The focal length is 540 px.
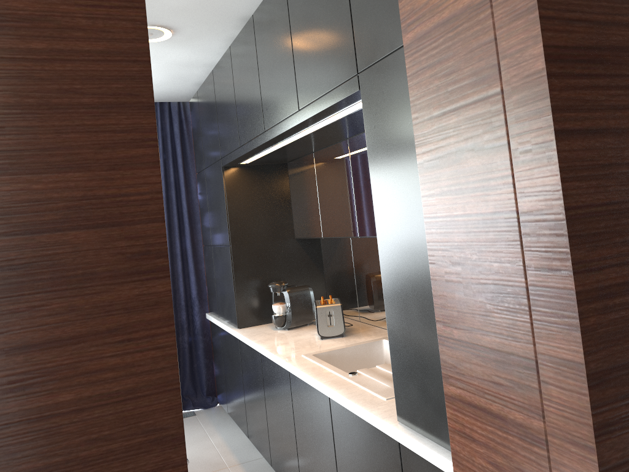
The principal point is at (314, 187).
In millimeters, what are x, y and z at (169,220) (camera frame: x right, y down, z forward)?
(-1206, 272, 4505)

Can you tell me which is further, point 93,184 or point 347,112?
point 347,112

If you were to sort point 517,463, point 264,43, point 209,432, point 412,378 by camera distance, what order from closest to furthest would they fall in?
point 517,463, point 412,378, point 264,43, point 209,432

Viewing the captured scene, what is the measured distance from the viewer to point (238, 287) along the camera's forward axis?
12.1 feet

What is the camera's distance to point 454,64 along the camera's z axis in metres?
1.16

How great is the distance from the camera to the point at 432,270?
50.6 inches

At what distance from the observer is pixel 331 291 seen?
385 cm

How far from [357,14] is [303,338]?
6.54 ft

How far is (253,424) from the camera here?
3463mm

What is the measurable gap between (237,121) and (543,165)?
8.24 feet

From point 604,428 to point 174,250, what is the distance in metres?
3.98

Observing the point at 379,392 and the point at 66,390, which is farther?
the point at 379,392

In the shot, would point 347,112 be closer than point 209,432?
Yes

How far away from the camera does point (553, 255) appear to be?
3.11 feet

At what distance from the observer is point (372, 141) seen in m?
1.79

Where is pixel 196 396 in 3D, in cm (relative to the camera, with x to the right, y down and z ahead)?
(-98, 173, 451)

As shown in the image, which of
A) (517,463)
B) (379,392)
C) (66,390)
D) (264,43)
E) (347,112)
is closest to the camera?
(66,390)

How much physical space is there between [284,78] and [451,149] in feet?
4.70

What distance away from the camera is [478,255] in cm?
113

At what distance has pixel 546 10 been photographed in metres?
0.95

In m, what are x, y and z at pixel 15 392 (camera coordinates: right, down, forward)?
(-0.32, 0.22, 0.59)

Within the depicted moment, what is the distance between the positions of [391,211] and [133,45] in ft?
3.82

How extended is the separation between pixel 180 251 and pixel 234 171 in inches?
45.3
